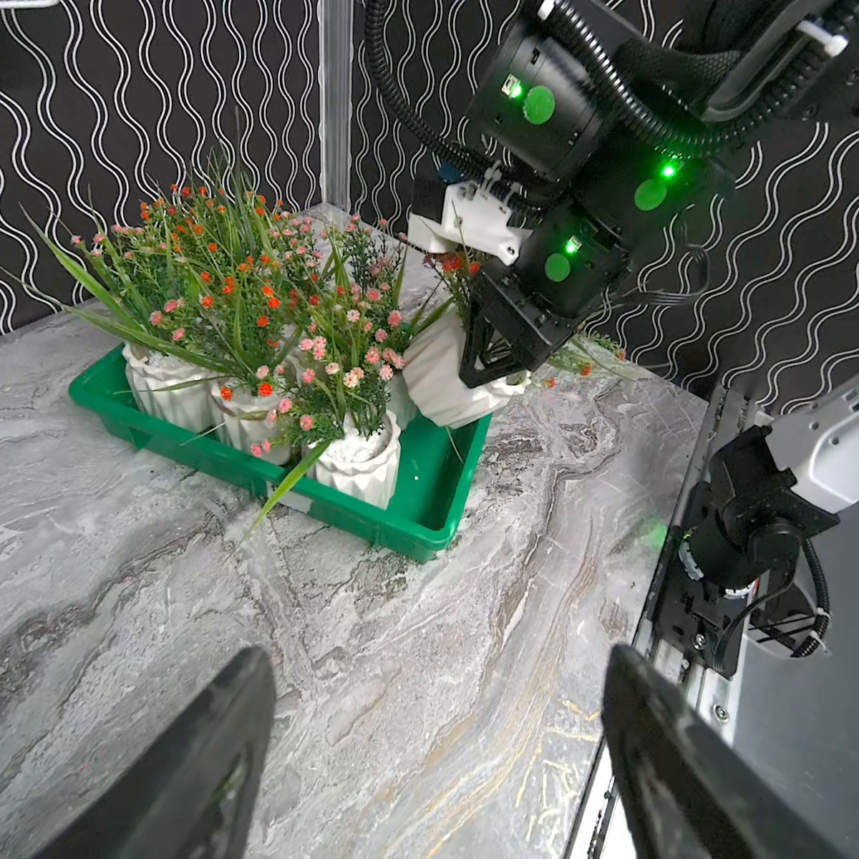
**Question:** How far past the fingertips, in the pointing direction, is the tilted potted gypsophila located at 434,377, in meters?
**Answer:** 0.287

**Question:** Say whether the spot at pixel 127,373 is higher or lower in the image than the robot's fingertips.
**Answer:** higher

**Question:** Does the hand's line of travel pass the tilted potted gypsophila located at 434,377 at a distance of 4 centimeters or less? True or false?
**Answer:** false

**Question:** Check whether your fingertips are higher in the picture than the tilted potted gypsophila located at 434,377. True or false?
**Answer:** false

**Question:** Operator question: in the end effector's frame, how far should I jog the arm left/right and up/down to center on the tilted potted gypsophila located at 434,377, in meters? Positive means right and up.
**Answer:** (-0.005, -0.064)

